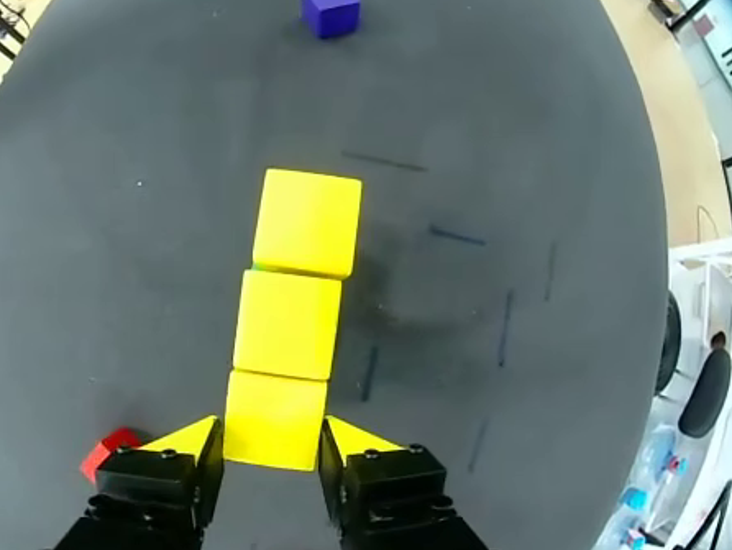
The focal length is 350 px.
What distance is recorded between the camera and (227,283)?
18.0 cm

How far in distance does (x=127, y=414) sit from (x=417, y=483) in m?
0.19

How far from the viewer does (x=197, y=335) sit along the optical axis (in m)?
0.17

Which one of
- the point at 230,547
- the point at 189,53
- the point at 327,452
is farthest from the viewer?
the point at 189,53

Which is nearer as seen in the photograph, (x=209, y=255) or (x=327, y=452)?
(x=327, y=452)

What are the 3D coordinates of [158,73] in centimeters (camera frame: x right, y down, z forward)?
(-13.5, -14.8, 18.3)

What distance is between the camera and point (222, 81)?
0.19 metres

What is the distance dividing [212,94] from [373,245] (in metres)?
0.14

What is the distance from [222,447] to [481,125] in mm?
235

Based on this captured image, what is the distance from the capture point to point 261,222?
3.83 inches

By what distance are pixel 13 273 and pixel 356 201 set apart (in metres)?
0.25

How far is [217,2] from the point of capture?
194 millimetres

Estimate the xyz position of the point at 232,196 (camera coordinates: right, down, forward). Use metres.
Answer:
(-0.075, -0.046, 0.185)

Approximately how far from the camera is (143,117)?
17.9cm

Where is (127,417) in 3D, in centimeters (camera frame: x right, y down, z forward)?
(-14.2, 8.9, 16.2)

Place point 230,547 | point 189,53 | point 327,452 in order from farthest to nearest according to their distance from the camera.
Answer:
1. point 189,53
2. point 230,547
3. point 327,452

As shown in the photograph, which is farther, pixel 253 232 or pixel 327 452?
pixel 253 232

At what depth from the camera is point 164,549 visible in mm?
41

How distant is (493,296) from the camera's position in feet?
0.67

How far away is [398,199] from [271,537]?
227 mm

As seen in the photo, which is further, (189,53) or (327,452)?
(189,53)

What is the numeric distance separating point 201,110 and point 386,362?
19.2 cm

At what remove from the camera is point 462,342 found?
200 mm
